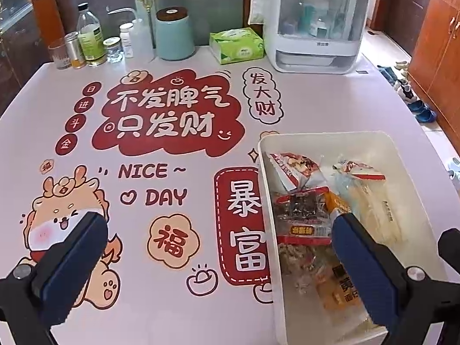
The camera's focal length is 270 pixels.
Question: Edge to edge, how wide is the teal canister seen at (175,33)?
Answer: I'd say 10.5 cm.

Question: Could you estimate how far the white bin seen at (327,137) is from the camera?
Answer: About 41.5 cm from the camera.

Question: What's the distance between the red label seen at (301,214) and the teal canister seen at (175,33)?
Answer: About 56.5 cm, straight-line.

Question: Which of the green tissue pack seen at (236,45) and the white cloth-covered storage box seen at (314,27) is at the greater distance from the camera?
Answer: The green tissue pack.

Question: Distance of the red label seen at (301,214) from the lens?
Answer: 34.2 cm or so.

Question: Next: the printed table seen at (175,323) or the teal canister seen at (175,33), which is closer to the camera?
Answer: I'd say the printed table.

